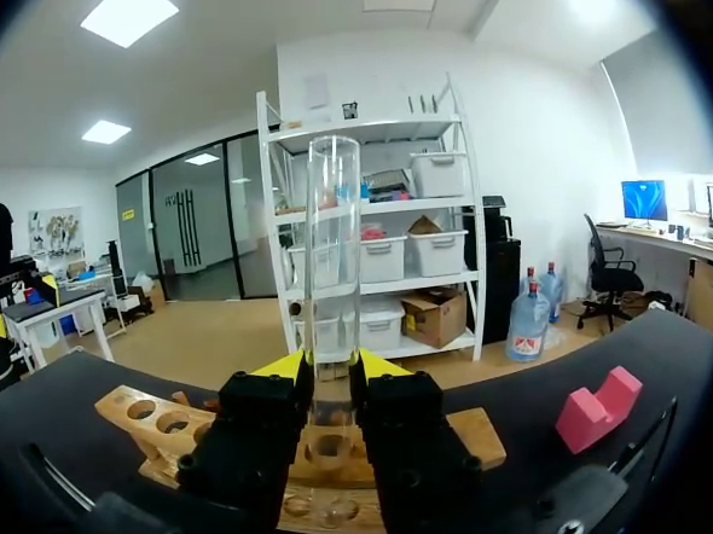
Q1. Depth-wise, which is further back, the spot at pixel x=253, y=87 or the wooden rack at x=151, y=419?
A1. the spot at pixel x=253, y=87

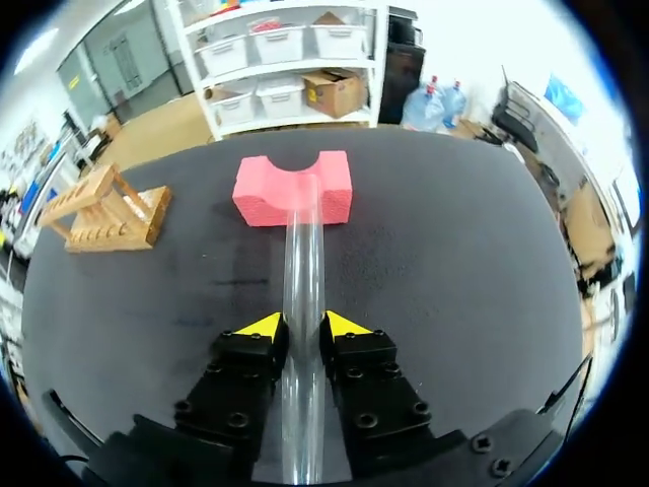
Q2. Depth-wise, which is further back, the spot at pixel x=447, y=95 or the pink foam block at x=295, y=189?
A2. the spot at pixel x=447, y=95

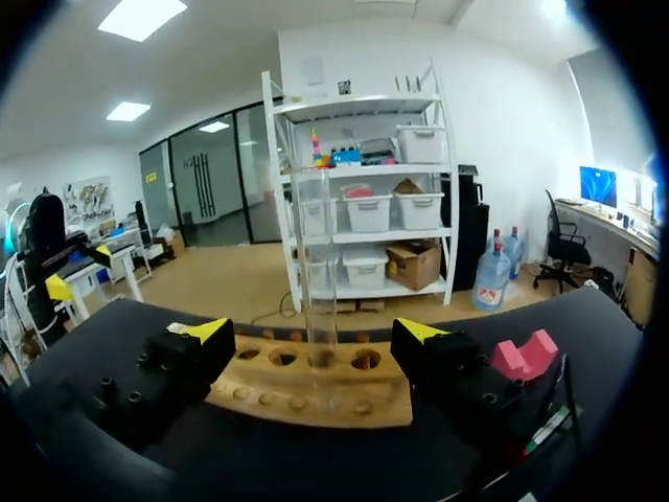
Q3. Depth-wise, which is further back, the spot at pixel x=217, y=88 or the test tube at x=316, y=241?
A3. the spot at pixel x=217, y=88

